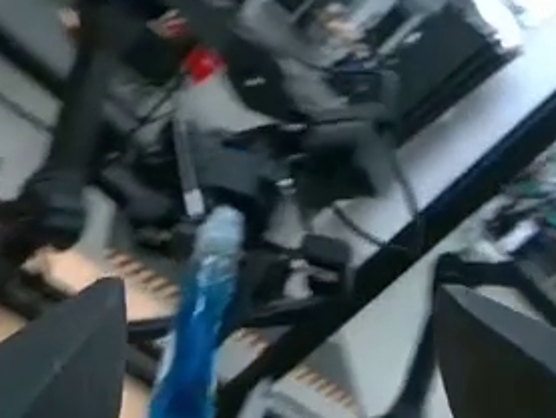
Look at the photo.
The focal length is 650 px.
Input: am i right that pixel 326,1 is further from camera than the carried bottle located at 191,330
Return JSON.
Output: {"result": true}
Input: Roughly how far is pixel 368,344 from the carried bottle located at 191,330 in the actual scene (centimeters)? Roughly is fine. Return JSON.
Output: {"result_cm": 323}
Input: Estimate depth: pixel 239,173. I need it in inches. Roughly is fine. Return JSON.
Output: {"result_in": 20}
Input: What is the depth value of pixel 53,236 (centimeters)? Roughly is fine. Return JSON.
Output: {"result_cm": 72}
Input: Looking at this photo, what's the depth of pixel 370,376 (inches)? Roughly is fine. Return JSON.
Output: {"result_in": 132}
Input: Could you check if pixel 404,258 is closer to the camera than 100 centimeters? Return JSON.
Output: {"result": true}
